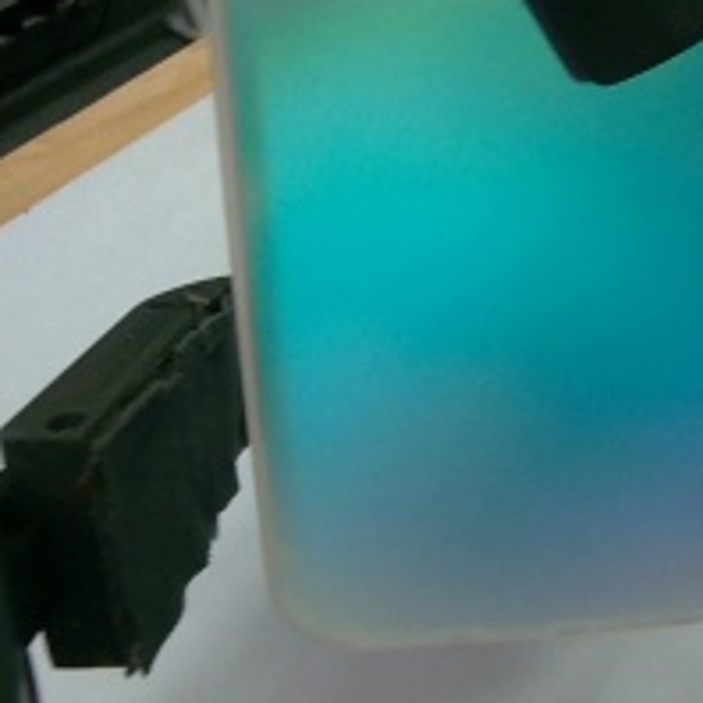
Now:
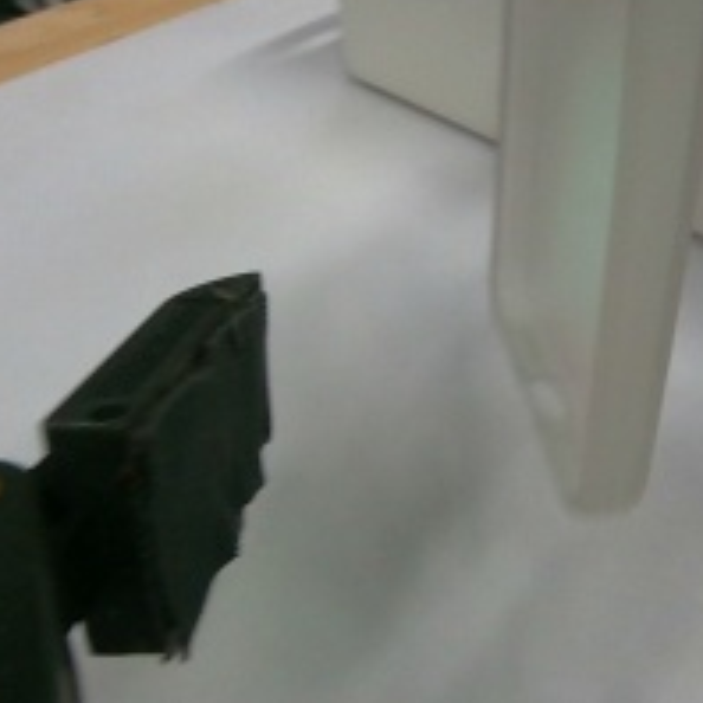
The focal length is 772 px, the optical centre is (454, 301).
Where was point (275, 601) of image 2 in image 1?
[421, 658]
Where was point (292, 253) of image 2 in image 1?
hidden
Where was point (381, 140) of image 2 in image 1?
hidden
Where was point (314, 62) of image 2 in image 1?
hidden
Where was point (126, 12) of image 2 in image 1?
hidden
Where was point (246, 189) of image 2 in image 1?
hidden
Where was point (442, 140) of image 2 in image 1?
hidden
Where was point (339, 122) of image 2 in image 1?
hidden
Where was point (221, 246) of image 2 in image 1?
hidden
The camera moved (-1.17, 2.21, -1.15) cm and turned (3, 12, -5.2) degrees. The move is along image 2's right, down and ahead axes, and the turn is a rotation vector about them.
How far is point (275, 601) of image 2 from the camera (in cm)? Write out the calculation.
In image 1: (421, 658)
Lens distortion: small
Corrected for the turn = (421, 658) rotated by (-3, -12, 5.2) degrees = (215, 710)
Shift in y = 710 - 601 = 109 px
Pixels from centre = 710 - 301 = 409 px
Depth = (focal length × move down - pixels from centre × move ahead) / shift = (772 × 2.21 - 409 × (-1.15)) / 109 = (1706.12 - (-470.35)) / 109 = 2176.47 / 109 = 20.0 cm
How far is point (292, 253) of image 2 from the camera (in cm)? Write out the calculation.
In image 1: hidden, so can't triangulate
Depth ≈ 29.7 cm
